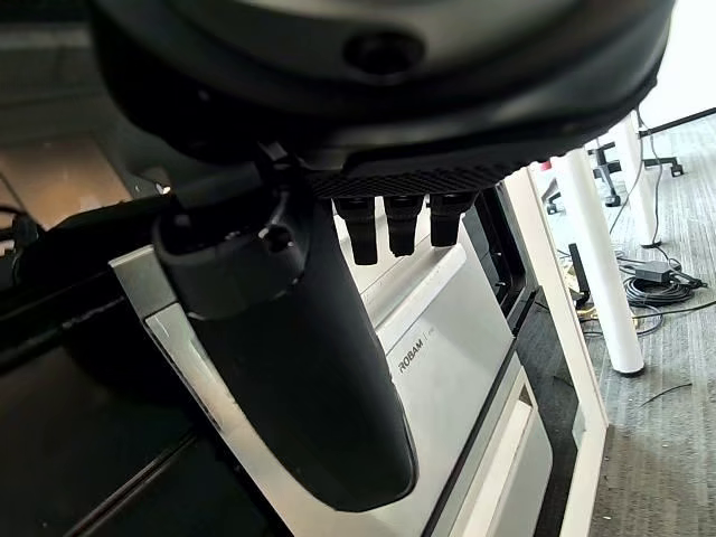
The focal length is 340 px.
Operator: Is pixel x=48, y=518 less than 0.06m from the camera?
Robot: No
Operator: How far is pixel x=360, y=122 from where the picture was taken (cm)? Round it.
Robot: 5
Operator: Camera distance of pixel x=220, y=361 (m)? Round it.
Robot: 0.07
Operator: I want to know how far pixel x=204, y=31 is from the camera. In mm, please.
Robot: 41
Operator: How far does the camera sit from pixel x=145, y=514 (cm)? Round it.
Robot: 14
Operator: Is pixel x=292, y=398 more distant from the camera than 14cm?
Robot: No
